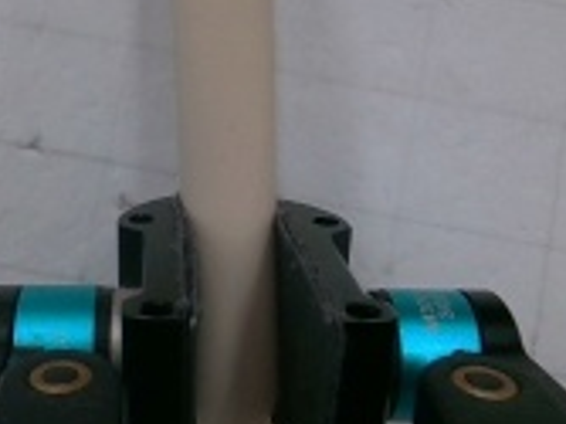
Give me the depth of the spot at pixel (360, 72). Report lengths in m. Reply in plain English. The depth of the spot at pixel (360, 72) is 0.122 metres.
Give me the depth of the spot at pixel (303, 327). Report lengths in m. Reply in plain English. The depth of the spot at pixel (303, 327) is 0.081 metres.
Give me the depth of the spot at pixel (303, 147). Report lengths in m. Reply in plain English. The depth of the spot at pixel (303, 147) is 0.120 metres.
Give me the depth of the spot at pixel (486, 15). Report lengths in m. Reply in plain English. The depth of the spot at pixel (486, 15) is 0.126 metres.
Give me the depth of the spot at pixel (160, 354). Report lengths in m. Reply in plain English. The depth of the spot at pixel (160, 354) is 0.069 metres.
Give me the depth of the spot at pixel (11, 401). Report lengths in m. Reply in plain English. The depth of the spot at pixel (11, 401) is 0.058 metres.
